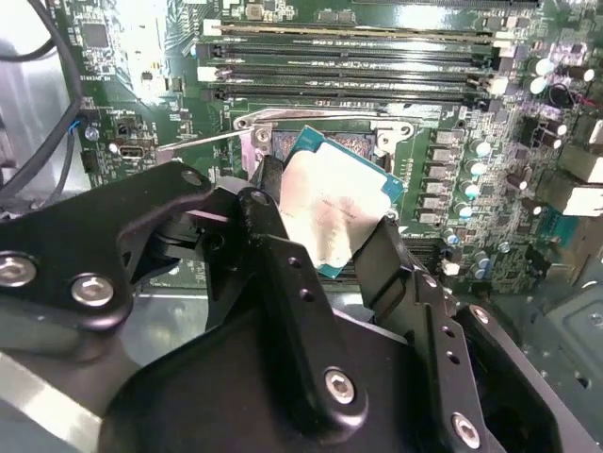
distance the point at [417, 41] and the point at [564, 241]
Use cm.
approx. 16.1 centimeters

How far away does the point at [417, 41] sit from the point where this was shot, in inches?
approx. 7.6 inches

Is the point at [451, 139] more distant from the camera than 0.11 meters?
yes

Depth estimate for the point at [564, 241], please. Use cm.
approx. 24.2 centimeters

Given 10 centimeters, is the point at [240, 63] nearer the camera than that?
no

